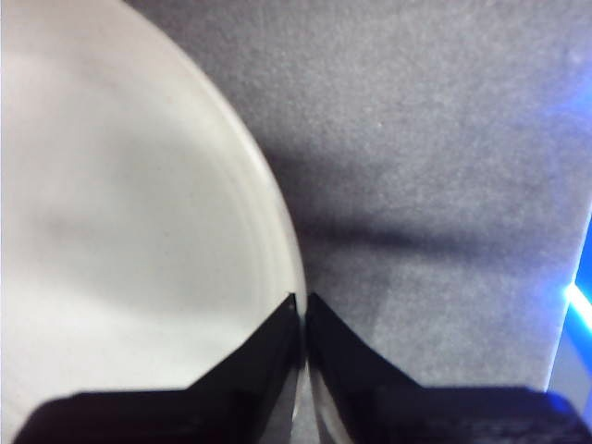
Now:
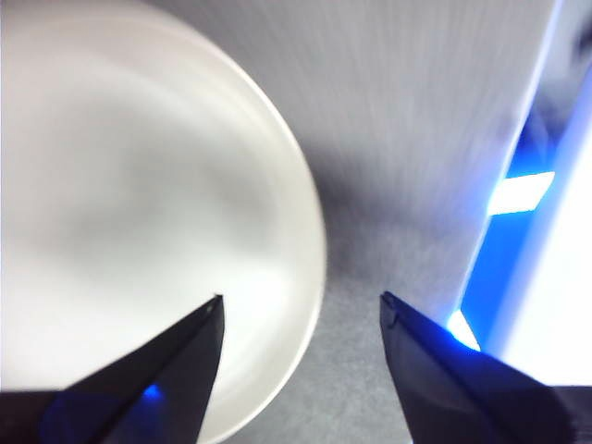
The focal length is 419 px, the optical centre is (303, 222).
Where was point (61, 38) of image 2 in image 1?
out of view
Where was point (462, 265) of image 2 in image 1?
[570, 217]
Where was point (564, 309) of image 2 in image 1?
out of view
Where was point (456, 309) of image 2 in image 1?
[568, 280]
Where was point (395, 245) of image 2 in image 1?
[463, 206]
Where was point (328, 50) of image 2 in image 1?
out of view
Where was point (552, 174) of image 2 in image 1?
out of view
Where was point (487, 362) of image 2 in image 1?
on the gripper
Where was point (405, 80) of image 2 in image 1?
out of view
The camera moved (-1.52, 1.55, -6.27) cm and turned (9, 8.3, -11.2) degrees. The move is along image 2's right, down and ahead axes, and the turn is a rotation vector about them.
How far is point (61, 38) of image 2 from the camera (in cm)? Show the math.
Same point in image 1: out of view, so can't triangulate
Depth ≈ 21.6 cm
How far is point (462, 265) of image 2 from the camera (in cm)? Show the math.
Same point in image 1: (570, 217)
Lens distortion: small
Corrected for the turn = (570, 217) rotated by (-9, -8.3, 11.2) degrees = (486, 324)
Shift in y = 324 - 265 = 59 px
Pixels from centre = 324 - 222 = 102 px
Depth = (focal length * move down - pixels from centre * move ahead) / shift = (419 * 1.55 - 102 * (-6.27)) / 59 = (649.45 - (-639.54)) / 59 = 1288.99 / 59 = 21.8 cm
